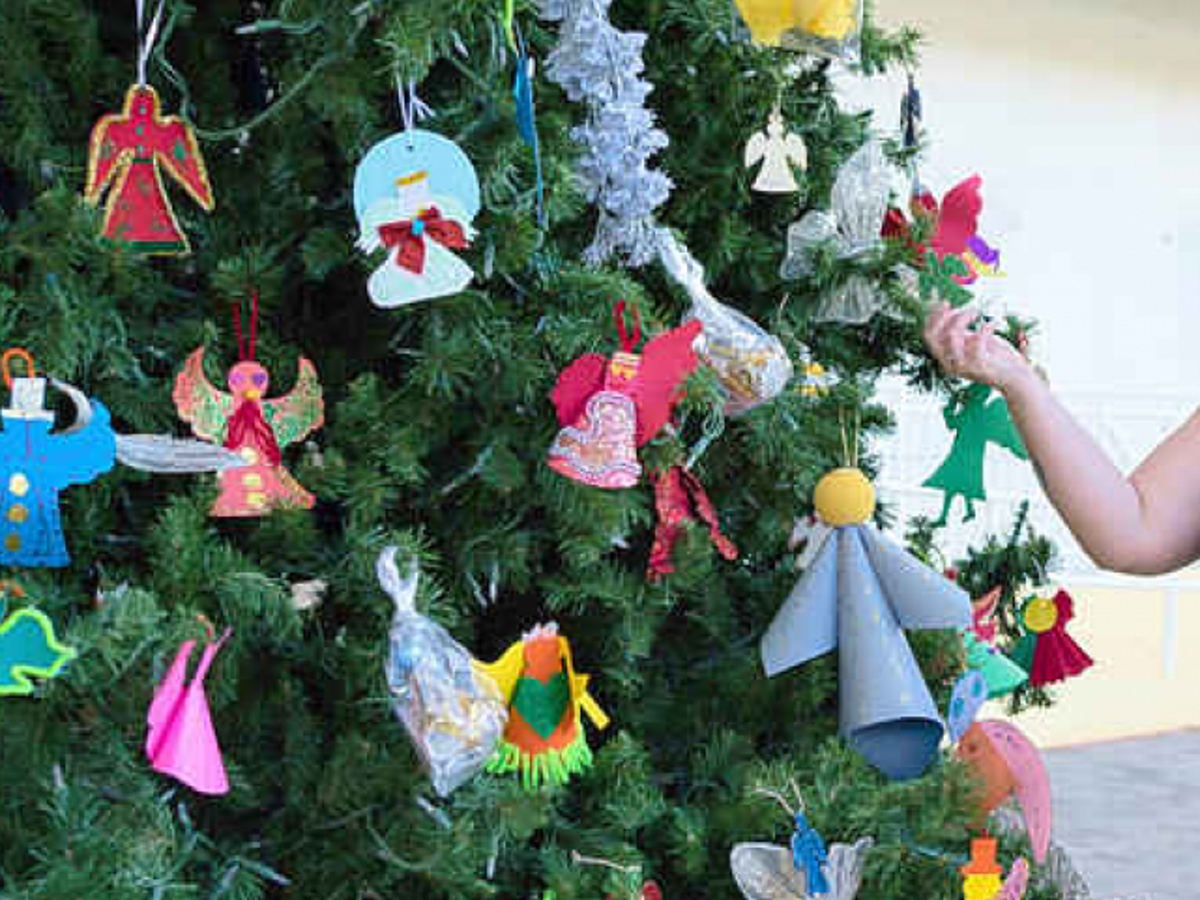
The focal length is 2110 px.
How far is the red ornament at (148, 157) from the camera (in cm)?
203.9
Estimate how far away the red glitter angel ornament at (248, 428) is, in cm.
206.1
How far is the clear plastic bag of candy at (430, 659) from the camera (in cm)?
199.7
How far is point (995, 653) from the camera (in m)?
2.658
